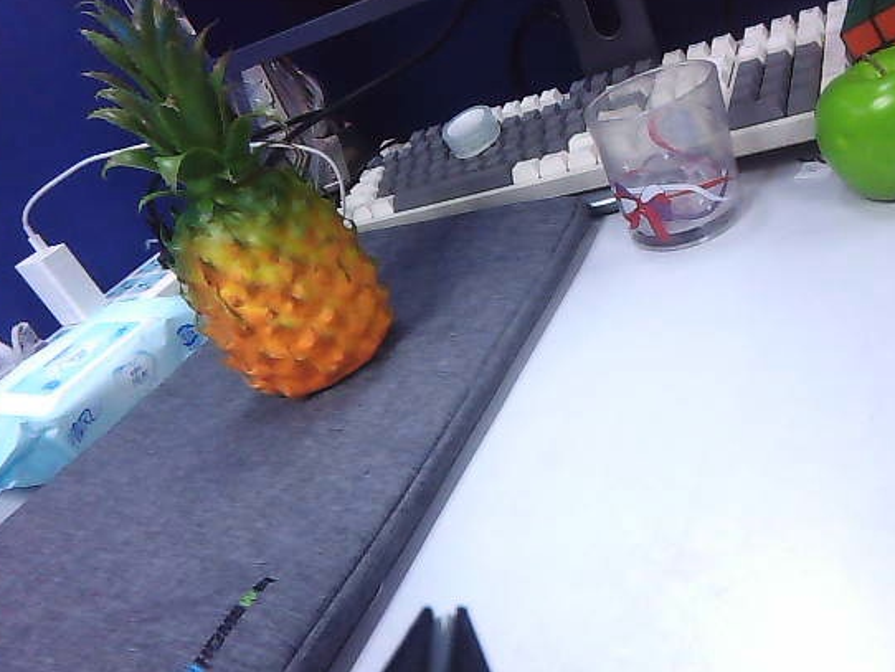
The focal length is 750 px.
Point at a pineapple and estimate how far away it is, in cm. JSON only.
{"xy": [281, 286], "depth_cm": 40.4}
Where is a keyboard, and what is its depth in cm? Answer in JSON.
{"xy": [773, 71], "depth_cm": 50.1}
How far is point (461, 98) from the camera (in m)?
0.737
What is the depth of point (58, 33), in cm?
76.7
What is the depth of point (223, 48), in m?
0.632
